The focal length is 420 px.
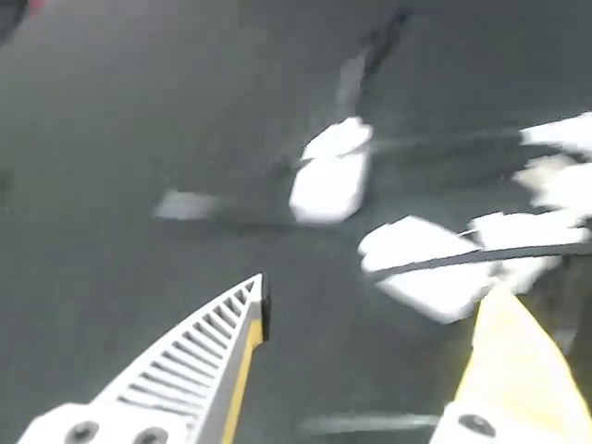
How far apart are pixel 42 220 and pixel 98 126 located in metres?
0.09

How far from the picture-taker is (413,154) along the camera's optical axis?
0.835ft

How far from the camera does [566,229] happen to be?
0.20 m

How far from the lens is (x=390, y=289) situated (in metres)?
0.22

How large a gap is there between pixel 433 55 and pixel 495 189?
113mm

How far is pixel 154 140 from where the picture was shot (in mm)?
311

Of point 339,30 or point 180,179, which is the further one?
point 339,30

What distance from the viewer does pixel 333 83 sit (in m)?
0.30

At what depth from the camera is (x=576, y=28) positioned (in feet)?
0.90

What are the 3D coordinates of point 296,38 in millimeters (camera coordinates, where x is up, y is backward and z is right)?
(140, -332, 8)

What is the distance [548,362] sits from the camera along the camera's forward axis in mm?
88

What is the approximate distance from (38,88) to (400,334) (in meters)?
0.37

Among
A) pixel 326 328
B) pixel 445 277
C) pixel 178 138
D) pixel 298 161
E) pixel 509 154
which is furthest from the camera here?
pixel 178 138

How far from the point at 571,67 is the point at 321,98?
15.6 cm

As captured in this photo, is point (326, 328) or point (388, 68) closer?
point (326, 328)

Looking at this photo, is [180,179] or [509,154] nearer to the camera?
[509,154]

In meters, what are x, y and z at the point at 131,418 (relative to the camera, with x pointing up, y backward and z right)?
(-0.035, -0.072, -0.026)

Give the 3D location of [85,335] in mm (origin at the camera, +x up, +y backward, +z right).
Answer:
(-68, -243, -115)

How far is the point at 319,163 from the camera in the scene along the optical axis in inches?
9.61

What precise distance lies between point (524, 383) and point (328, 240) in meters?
0.16

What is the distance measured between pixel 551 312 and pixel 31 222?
32.5 centimetres

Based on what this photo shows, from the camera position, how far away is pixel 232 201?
0.27 m

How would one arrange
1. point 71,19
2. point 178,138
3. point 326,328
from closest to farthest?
point 326,328 → point 178,138 → point 71,19
